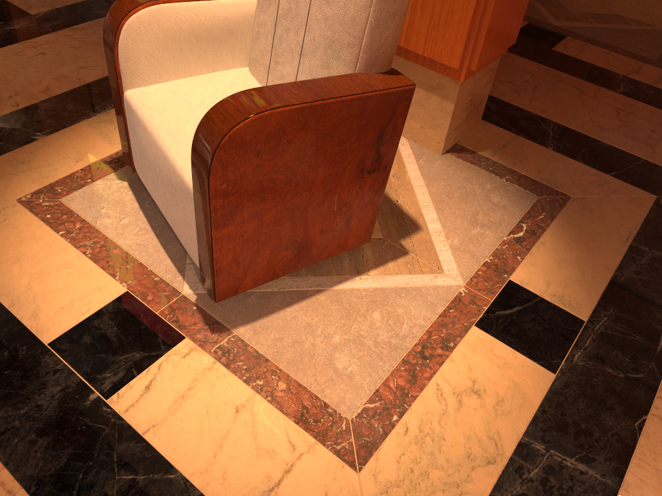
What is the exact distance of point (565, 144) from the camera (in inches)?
93.2

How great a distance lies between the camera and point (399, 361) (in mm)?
1496

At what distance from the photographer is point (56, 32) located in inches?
106

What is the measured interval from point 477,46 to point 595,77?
1281 mm

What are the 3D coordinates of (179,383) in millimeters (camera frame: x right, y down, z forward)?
(-367, 383, 1387)

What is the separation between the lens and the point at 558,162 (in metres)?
2.27

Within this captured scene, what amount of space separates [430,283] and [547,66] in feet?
5.73

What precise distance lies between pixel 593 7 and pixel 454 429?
3237 mm

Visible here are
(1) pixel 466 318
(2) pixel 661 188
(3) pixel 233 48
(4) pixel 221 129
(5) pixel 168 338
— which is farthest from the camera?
(2) pixel 661 188

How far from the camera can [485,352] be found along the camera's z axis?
1543mm

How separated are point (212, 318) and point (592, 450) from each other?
999 mm

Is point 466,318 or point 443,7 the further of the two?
point 443,7

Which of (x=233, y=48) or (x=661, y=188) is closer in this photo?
(x=233, y=48)

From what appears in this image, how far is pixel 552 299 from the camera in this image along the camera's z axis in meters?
1.71

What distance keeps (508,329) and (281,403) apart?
675 millimetres

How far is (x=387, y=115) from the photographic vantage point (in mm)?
1445

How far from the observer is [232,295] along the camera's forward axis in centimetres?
154

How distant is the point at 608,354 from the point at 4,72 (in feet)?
8.10

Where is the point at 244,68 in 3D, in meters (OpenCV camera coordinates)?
(-0.28, -0.51, 1.85)

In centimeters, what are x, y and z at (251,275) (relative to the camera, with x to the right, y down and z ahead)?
(-21, 13, 153)

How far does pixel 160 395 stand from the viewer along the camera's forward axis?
136 cm

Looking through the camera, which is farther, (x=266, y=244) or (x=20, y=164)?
(x=20, y=164)

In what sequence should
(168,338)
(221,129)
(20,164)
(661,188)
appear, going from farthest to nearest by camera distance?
(661,188) → (20,164) → (168,338) → (221,129)
